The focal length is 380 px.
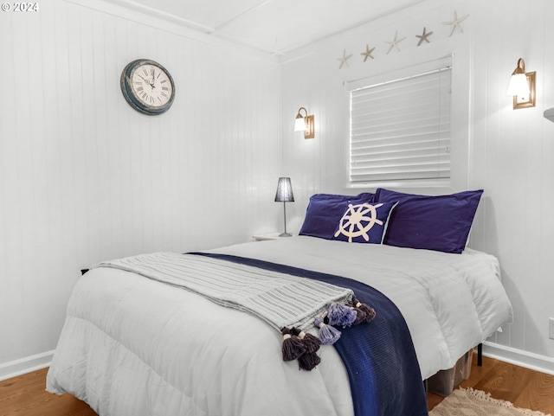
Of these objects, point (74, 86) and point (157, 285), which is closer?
point (157, 285)

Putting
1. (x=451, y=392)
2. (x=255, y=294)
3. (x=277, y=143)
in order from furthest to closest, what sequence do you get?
(x=277, y=143)
(x=451, y=392)
(x=255, y=294)

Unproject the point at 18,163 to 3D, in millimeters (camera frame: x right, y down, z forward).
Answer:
(-1654, -283, 2441)

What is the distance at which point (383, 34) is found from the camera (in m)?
3.13

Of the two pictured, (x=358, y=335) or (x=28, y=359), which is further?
(x=28, y=359)

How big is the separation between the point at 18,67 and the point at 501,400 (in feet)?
11.3

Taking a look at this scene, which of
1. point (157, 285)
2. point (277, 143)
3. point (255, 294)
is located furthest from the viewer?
point (277, 143)

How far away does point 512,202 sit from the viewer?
8.07 feet

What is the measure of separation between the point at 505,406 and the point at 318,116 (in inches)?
106

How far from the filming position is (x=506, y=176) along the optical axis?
248 cm

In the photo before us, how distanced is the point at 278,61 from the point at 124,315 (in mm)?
3232

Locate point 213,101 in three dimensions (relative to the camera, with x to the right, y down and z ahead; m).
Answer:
(-0.59, -0.98, 3.51)

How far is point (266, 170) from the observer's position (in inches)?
156

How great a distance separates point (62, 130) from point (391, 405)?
102 inches

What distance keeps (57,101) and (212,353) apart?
2.27 metres

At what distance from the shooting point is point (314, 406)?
107 centimetres

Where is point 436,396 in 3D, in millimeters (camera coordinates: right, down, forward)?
(848, 1002, 2025)

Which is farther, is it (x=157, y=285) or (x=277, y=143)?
(x=277, y=143)

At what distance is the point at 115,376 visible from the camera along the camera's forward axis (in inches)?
61.4

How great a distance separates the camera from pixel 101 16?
279cm

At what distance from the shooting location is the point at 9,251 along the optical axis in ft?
7.95

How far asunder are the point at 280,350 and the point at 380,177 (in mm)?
2386

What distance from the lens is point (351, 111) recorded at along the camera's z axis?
343cm
